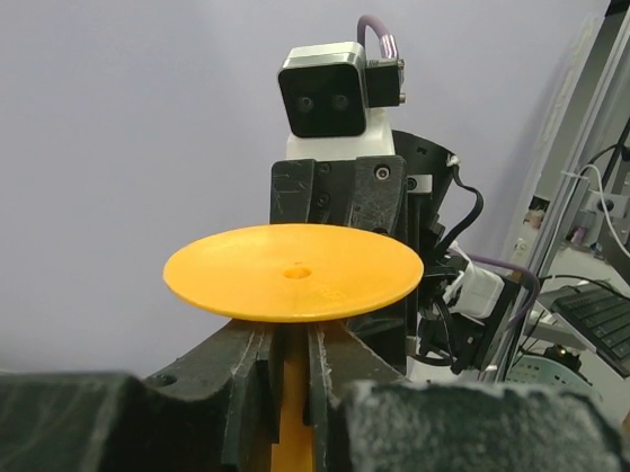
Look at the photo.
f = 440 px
What depth does the camera see the surface at (234, 19) at? (in inches) Just the number. 29.4
Along the viewing direction, how far away is the surface at (593, 16)? (in inches) Just the number. 32.2
the depth at the surface at (111, 154)? (in inches) Just the number. 30.2
Would the surface at (571, 329) be more than 56 inches from the camera in this shot? no
